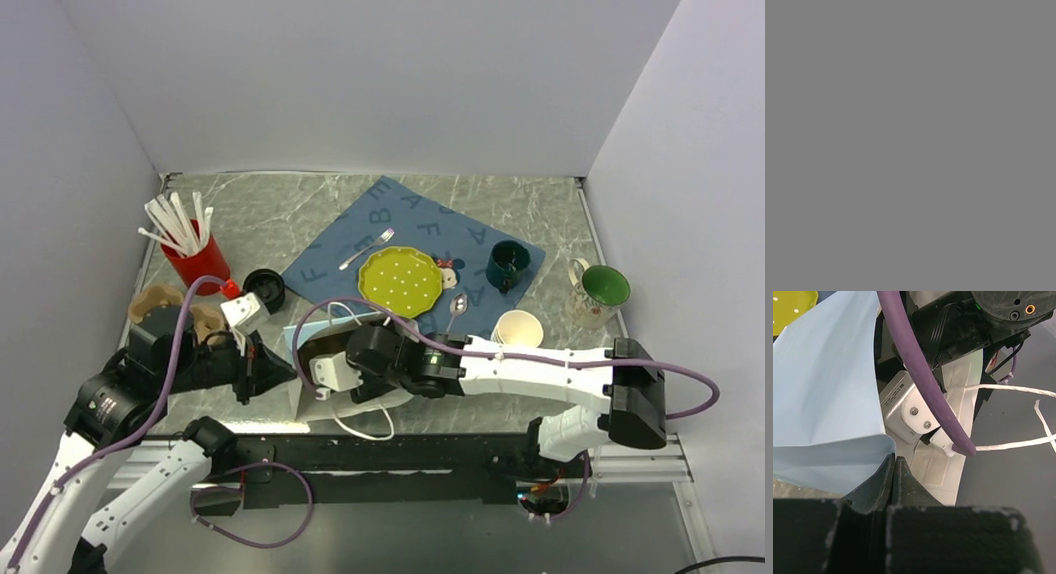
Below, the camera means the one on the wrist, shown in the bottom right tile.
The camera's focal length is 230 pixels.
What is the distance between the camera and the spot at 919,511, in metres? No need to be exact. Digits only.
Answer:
0.03
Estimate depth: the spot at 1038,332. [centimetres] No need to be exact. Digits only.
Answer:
69
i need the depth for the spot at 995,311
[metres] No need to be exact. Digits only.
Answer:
0.12
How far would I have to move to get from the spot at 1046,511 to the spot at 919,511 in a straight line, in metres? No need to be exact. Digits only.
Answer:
0.61
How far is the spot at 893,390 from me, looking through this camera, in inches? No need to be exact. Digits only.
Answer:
6
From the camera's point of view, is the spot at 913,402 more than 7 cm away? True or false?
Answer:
True
